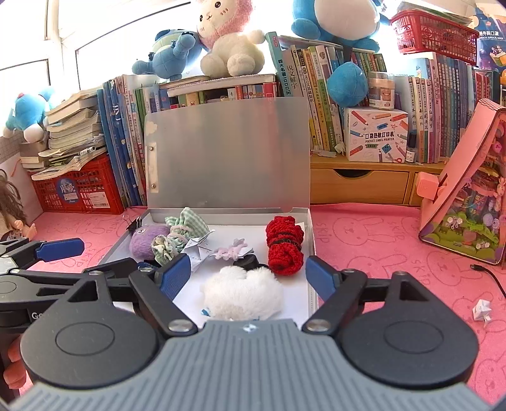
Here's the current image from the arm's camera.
Set the gripper width for the red crochet roll at (284, 246): how wide is it? Round it. -> About 0.04 m
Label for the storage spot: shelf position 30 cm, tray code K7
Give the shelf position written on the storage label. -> 30 cm
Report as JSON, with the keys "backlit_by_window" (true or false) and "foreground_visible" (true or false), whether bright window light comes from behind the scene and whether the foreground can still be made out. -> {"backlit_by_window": true, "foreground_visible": true}
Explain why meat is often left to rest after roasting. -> Resting lets the juices settle back through the meat, so less is lost when it is cut.
camera to the pink desk at (373, 234) distance pls
Round it. -> About 0.35 m
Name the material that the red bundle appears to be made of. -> Yarn or knitted fabric
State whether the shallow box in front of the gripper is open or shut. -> Open
